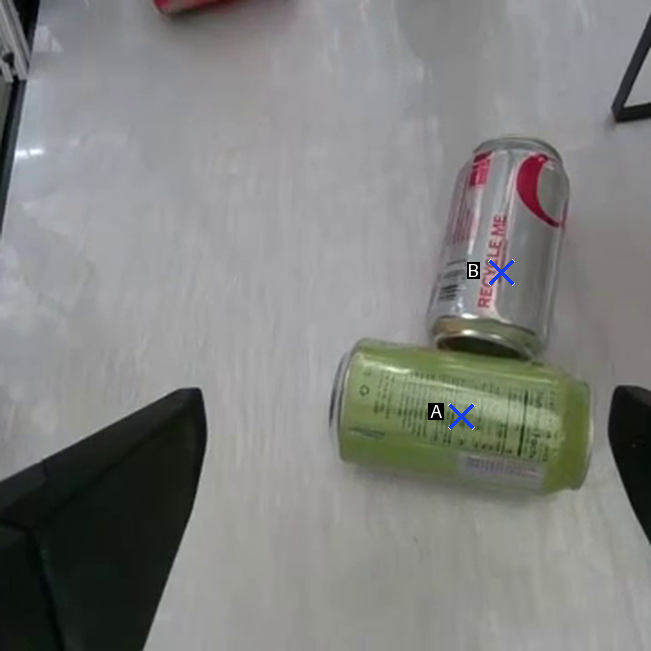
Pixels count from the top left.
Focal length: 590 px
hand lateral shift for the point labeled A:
right: 38 mm
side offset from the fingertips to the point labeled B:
right: 63 mm
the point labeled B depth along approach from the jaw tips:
190 mm
